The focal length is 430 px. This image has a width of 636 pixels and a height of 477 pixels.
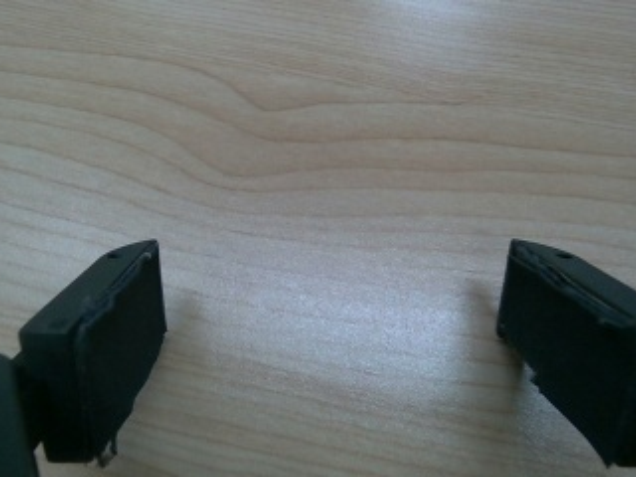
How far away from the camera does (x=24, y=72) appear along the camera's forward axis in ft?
0.45

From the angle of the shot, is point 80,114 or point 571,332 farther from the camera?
point 80,114

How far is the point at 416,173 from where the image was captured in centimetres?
12.3

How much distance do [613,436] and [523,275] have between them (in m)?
0.03

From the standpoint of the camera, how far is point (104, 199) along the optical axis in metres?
0.12

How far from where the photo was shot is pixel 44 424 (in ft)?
0.20

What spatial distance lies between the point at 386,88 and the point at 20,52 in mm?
124

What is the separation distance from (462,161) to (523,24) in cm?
6.1

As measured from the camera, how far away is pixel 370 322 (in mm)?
106

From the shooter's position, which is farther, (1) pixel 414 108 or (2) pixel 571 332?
(1) pixel 414 108

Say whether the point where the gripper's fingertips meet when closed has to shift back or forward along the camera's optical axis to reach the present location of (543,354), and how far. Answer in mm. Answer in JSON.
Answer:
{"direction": "back", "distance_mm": 35}

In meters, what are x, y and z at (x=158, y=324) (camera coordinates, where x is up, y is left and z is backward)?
(-0.018, 0.033, -0.088)

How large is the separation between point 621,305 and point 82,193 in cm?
12.6

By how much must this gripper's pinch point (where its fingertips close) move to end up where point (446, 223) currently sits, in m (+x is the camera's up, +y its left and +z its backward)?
(0.010, -0.032, -0.004)

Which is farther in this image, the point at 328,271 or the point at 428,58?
the point at 428,58

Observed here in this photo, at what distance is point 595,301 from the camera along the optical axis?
0.223ft

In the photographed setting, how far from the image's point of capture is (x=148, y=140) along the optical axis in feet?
0.41

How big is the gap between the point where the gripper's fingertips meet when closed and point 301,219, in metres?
0.01

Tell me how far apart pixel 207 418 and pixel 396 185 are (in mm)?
76

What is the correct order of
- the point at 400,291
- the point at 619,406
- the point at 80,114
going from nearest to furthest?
the point at 619,406, the point at 400,291, the point at 80,114

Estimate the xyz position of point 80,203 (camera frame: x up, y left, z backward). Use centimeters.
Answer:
(1.0, 6.7, -11.7)

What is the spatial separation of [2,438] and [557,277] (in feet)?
0.27

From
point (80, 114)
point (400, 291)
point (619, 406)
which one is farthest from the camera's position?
point (80, 114)

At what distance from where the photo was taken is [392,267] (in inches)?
4.39

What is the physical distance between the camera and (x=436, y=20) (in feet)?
0.48

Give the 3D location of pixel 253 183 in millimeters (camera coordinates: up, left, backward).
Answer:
(15, 18, -121)

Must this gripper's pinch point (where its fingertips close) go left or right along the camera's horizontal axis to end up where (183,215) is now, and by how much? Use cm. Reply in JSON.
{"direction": "left", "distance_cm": 3.9}
